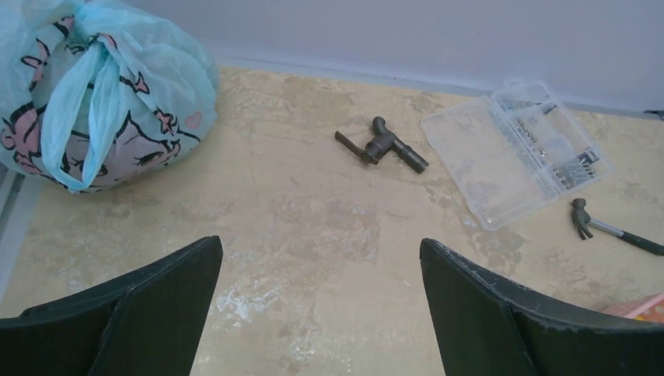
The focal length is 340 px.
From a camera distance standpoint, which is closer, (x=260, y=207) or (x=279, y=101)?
(x=260, y=207)

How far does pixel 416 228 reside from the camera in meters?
0.458

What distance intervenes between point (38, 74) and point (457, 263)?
36.3cm

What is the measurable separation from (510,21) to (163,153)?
20.28 inches

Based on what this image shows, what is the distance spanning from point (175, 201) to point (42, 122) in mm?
147

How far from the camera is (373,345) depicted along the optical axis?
14.95 inches

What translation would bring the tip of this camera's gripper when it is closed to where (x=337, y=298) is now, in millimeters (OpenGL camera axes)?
(9, -102, -245)

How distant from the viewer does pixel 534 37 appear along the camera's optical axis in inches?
20.94

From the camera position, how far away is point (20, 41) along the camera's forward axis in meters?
0.276

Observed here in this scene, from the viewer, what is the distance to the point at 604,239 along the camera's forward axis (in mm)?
528

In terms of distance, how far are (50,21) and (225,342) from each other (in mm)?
344

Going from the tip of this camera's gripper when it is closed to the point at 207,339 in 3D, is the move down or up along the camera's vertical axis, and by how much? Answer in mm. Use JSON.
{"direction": "down", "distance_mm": 129}

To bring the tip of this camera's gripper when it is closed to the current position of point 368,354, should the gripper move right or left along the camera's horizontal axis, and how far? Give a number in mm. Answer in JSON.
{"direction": "right", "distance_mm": 43}

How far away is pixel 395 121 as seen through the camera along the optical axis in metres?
0.533

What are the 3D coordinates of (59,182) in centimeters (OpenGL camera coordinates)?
(-21.6, 0.7, -25.9)

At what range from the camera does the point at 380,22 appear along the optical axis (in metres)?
0.491

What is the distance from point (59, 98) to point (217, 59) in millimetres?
270

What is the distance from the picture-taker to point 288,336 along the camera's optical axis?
0.363 meters

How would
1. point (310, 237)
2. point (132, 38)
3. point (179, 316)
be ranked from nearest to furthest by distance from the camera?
point (179, 316) → point (132, 38) → point (310, 237)

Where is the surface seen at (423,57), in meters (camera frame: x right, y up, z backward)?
(0.142, 0.221, -0.555)

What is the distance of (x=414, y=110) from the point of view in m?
0.552

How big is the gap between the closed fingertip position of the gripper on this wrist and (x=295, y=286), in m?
0.257

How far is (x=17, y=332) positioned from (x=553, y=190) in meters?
0.627

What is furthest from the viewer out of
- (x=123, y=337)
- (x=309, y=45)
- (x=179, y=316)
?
(x=309, y=45)

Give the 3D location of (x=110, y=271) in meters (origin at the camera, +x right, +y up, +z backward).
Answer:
(-0.239, -0.084, -0.350)

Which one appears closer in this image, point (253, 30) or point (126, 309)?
point (126, 309)

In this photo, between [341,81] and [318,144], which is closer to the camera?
[318,144]
